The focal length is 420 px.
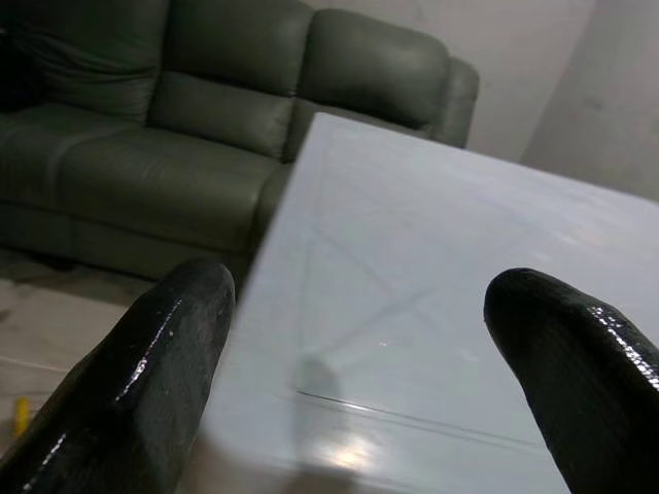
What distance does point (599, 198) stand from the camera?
0.810 metres

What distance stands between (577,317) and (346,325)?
0.177 meters

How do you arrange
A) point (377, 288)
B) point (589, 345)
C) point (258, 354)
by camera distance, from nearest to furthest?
point (589, 345) < point (258, 354) < point (377, 288)

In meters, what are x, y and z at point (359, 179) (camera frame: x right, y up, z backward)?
(0.031, 0.081, -0.513)

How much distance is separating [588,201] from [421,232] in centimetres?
52.3

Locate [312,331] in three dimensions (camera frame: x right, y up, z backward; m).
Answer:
(-0.012, -0.047, -0.230)

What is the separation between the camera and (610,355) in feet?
0.215

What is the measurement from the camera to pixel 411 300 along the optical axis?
0.291 metres

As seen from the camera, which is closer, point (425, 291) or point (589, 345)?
point (589, 345)

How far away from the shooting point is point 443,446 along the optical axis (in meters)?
0.187

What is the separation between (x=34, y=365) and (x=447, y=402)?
1077 millimetres

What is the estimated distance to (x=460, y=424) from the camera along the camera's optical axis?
20.1cm

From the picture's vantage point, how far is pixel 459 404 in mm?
213

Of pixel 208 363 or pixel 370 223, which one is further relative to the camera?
pixel 370 223

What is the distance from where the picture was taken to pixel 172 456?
0.231 ft

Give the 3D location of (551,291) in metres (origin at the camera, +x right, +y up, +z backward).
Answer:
(0.043, -0.009, -0.084)

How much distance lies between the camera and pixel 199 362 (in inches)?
3.13

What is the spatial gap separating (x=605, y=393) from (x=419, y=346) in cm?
18.5

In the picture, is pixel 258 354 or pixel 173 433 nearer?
pixel 173 433

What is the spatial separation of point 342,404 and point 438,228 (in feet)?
0.909

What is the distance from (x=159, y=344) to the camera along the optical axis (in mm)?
65

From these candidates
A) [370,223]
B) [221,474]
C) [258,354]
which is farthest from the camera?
[370,223]
